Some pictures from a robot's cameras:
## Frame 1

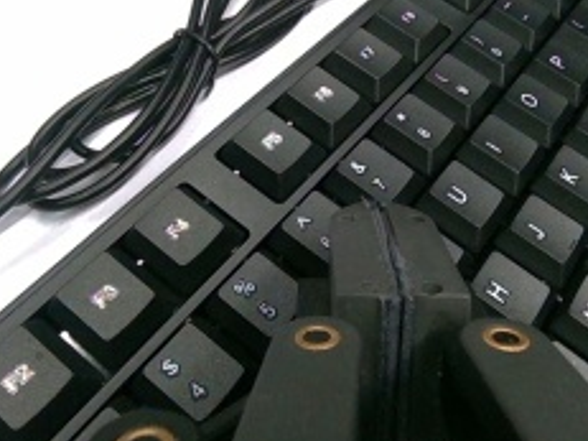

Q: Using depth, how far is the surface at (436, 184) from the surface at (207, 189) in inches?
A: 2.0
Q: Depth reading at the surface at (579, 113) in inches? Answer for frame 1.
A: 5.6
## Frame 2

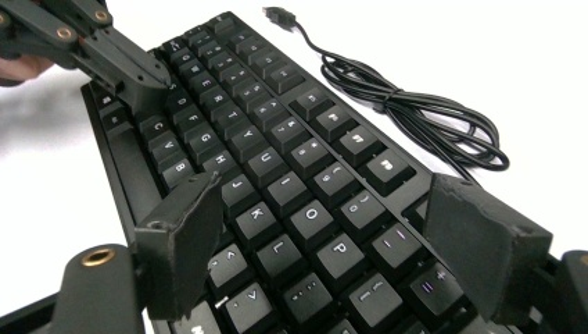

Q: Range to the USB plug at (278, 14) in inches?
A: 9.7
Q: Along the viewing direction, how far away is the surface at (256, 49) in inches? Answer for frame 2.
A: 7.9
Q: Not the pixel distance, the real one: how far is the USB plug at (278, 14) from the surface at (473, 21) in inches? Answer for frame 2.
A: 5.8
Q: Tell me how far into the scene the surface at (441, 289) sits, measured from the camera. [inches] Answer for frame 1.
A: 2.9
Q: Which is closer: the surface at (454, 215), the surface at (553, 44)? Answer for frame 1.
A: surface at (454, 215)
